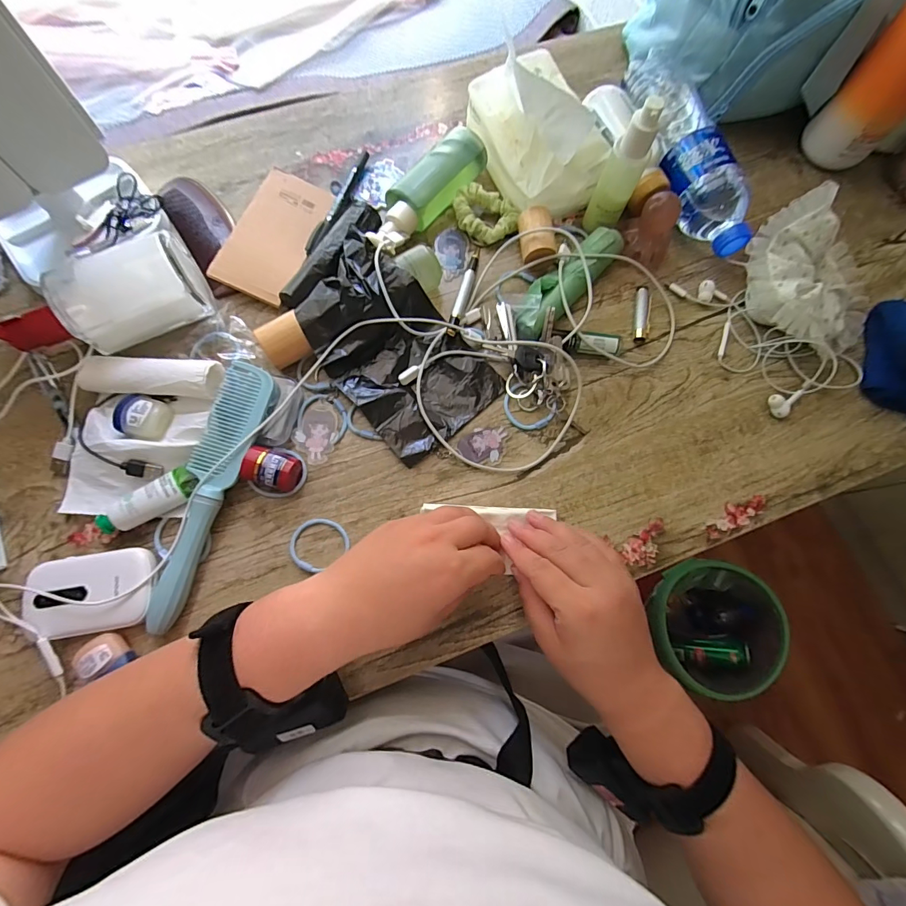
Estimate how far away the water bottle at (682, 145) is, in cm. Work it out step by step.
Edge pixels: (651, 57), (727, 257)
Actual span ≈ 22.4 cm
Span in pixels = √((727 - 651)² + (257 - 57)²) = 214 px
Focal length ≈ 430 px
Distance = focal length · actual span / span in pixels = 430 · 22.4 / 214 = 45.0 cm
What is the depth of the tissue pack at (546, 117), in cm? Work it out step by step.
Edge pixels: (487, 72), (583, 209)
Actual span ≈ 16.5 cm
Span in pixels = √((583 - 487)² + (209 - 72)²) = 167 px
Distance = focal length · actual span / span in pixels = 430 · 16.5 / 167 = 42.5 cm
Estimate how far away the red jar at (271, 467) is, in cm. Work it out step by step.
Edge pixels: (239, 470), (304, 470)
Actual span ≈ 5.4 cm
Span in pixels = 304 - 239 = 65 px
Distance = focal length · actual span / span in pixels = 430 · 5.4 / 65 = 35.7 cm
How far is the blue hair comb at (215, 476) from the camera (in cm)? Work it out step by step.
Edge pixels: (260, 368), (146, 632)
Actual span ≈ 23.4 cm
Span in pixels = √((260 - 146)² + (632 - 368)²) = 288 px
Distance = focal length · actual span / span in pixels = 430 · 23.4 / 288 = 34.9 cm
